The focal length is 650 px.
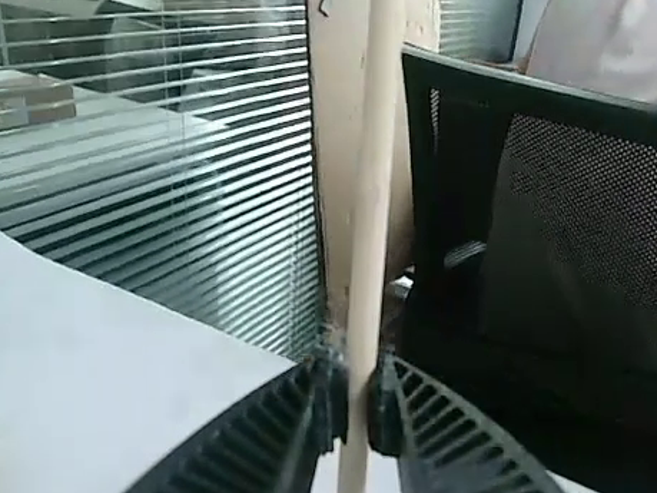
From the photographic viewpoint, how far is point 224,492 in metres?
0.09

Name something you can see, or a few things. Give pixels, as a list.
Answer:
- chopstick [377, 135]

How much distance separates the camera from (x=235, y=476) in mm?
95

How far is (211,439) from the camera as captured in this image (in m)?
0.10

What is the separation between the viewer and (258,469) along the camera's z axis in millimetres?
96

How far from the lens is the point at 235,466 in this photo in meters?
0.10
